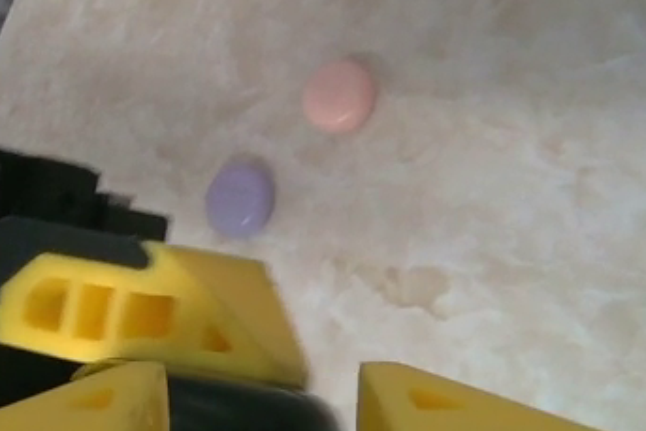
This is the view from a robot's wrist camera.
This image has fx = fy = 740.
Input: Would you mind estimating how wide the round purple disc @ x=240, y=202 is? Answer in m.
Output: I'd estimate 0.048 m.
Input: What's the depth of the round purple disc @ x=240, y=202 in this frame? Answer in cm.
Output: Roughly 49.0 cm from the viewpoint.
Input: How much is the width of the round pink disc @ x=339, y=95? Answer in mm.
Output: The round pink disc @ x=339, y=95: about 47 mm.
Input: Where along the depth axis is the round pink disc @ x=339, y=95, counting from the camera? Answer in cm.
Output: Maybe 47.1 cm.
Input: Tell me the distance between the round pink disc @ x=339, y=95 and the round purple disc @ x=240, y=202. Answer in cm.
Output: About 9.7 cm, straight-line.
